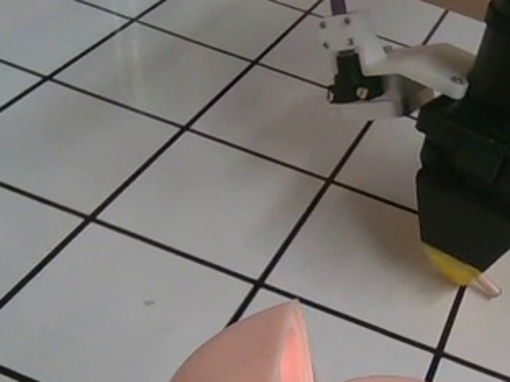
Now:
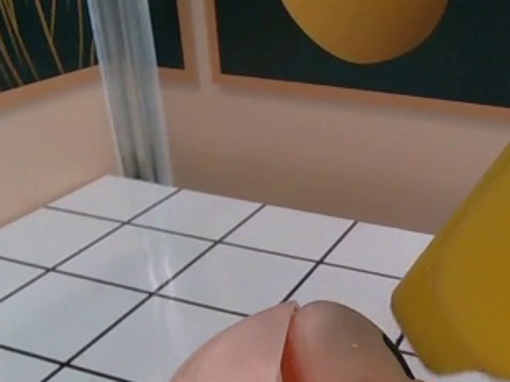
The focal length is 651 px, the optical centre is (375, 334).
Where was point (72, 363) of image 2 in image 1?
[55, 77]
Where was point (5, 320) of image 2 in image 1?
out of view
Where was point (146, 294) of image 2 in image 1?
[126, 19]
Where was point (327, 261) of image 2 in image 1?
[315, 12]
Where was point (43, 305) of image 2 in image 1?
[15, 16]
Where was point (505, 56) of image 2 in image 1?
out of view
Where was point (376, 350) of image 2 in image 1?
moved
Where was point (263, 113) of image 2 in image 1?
out of view
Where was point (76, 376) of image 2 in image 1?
[61, 90]
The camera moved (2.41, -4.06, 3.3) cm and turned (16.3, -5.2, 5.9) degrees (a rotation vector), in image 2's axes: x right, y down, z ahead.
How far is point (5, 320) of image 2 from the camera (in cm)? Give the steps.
In image 1: out of view, so can't triangulate
Depth ≈ 47.3 cm
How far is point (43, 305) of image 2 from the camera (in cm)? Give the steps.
In image 1: (15, 16)
Lens distortion: too large to triangulate
Depth ≈ 49.1 cm
